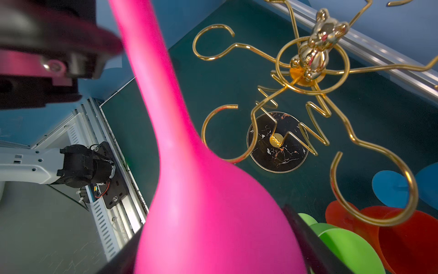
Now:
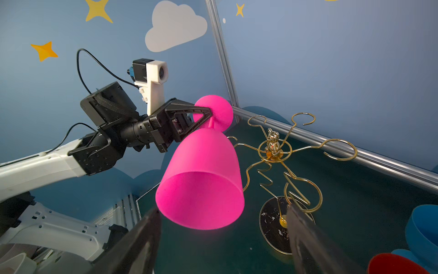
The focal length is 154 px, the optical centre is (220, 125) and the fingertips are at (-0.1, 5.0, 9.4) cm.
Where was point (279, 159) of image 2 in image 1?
[317, 86]
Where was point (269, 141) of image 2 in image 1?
[310, 45]
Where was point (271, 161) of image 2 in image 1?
[298, 89]
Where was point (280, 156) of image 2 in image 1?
[318, 80]
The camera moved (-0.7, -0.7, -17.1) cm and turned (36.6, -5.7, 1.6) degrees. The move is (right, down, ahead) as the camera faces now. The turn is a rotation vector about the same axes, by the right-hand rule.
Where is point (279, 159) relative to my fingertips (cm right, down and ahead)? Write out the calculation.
Match in image 1: (317, 86)
Lens distortion: small
Without the rotation = (317, 86) rotated by (-36.6, 5.7, -1.6) degrees = (345, 186)
Parallax in x = 345 - 279 = 66 px
Pixels from centre = 345 - 220 = 125 px
Depth = (focal length · move right - pixels from centre · move ahead) / parallax = (154 · (-0.7) - 125 · (-17.1)) / 66 = (-107.8 - (-2137.5)) / 66 = 2029.7 / 66 = 30.8 cm
Right of the camera ≈ 11.9 cm
Down from the camera ≈ 6.3 cm
From the fingertips = (right, down, depth) - fingertips = (11.9, 6.3, 30.8) - (-0.1, 5.0, 9.4) = (12.0, 1.3, 21.4) cm
Between the fingers? no
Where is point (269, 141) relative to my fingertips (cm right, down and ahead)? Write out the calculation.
Match in image 1: (310, 45)
Lens distortion: small
Without the rotation = (310, 45) rotated by (-36.6, 5.7, -1.6) degrees = (320, 146)
Parallax in x = 320 - 269 = 51 px
Pixels from centre = 320 - 220 = 100 px
Depth = (focal length · move right - pixels from centre · move ahead) / parallax = (154 · (-0.7) - 100 · (-17.1)) / 51 = (-107.8 - (-1710)) / 51 = 1602.2 / 51 = 31.4 cm
Right of the camera ≈ 10.0 cm
Down from the camera ≈ 3.1 cm
From the fingertips = (right, down, depth) - fingertips = (10.0, 3.1, 31.4) - (-0.1, 5.0, 9.4) = (10.1, -1.9, 22.0) cm
Between the fingers? no
